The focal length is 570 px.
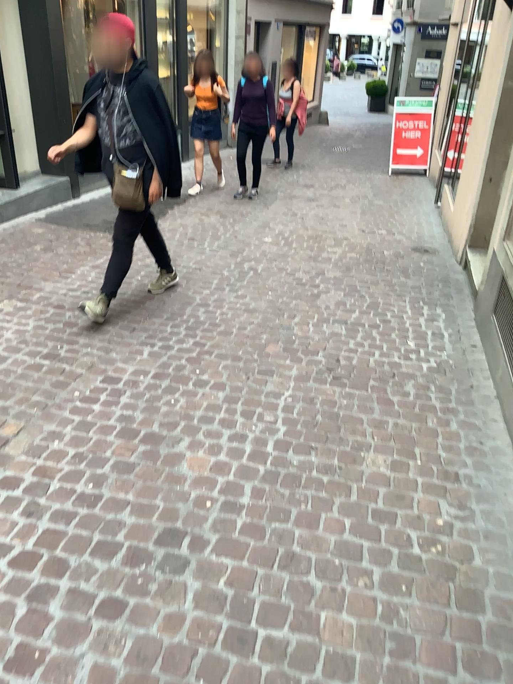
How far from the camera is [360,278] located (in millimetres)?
4546

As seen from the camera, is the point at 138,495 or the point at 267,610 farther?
the point at 138,495

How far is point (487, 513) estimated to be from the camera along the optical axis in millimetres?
2114

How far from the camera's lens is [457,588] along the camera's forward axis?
70.7 inches

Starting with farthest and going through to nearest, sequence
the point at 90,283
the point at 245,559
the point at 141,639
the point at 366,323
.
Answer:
the point at 90,283 → the point at 366,323 → the point at 245,559 → the point at 141,639

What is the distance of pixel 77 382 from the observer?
2.90 meters

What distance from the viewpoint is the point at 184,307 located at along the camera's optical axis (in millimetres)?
3882

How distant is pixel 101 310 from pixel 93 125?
3.71 ft

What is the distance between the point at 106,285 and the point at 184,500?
182 cm

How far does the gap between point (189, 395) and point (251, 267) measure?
81.4 inches

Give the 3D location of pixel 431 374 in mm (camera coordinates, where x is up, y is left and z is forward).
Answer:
(-178, -957, 3135)

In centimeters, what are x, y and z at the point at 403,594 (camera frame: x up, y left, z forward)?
(-78, -46, 177)

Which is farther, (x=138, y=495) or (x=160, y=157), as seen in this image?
(x=160, y=157)

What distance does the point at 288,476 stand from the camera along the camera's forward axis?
7.53 feet

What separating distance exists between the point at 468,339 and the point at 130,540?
248 centimetres

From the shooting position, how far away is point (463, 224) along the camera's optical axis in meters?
4.90

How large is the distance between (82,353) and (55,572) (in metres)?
1.58

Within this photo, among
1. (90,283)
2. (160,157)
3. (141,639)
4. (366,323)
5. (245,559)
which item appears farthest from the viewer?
(90,283)

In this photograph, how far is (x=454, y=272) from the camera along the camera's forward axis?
4726 millimetres

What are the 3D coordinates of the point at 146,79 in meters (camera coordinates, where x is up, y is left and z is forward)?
(1.53, 0.64, 3.31)

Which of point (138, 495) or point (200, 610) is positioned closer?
point (200, 610)

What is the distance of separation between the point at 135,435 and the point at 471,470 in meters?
1.42

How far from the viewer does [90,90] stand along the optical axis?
11.3 feet
